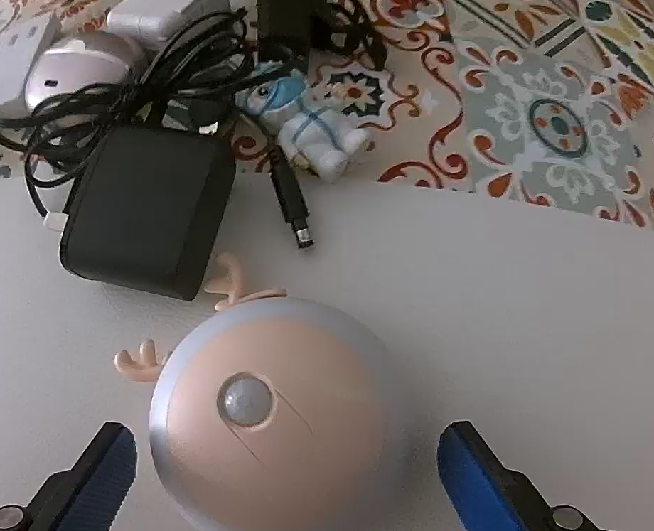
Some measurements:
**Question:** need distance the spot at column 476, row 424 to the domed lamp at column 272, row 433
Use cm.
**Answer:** Straight line: 6.9 cm.

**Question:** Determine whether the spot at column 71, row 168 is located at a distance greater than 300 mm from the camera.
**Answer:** no

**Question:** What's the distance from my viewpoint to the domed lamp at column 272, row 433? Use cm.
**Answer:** It's roughly 9.3 cm from the lens.

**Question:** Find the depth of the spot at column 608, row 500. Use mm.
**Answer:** Maybe 115 mm.

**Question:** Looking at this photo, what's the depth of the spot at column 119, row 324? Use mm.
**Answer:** Roughly 135 mm from the viewpoint.

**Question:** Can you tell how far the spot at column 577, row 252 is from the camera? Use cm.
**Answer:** About 14.7 cm from the camera.

